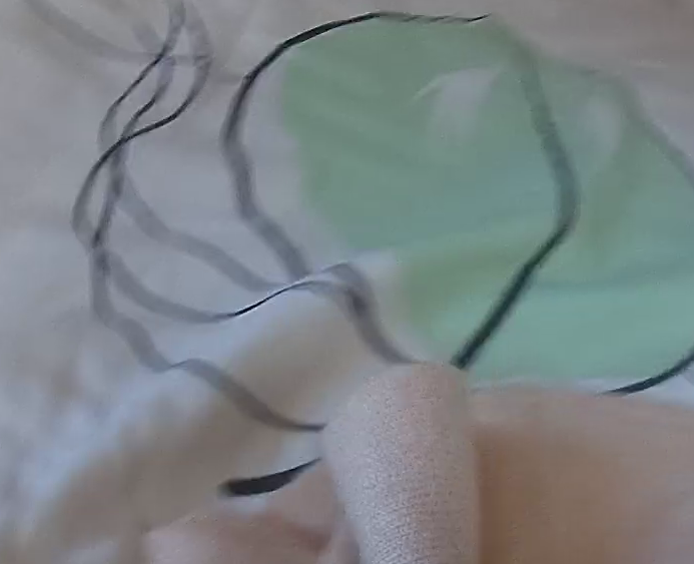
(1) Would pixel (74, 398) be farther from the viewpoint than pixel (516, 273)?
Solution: No.
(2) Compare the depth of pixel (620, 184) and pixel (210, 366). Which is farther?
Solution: pixel (620, 184)
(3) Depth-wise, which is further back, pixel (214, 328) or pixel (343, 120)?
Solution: pixel (343, 120)
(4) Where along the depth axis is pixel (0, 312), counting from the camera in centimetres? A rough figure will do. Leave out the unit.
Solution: 17
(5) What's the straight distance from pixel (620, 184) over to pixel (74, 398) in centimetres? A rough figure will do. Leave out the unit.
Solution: 24
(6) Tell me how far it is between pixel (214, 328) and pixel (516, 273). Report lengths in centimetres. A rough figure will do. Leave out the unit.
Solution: 11
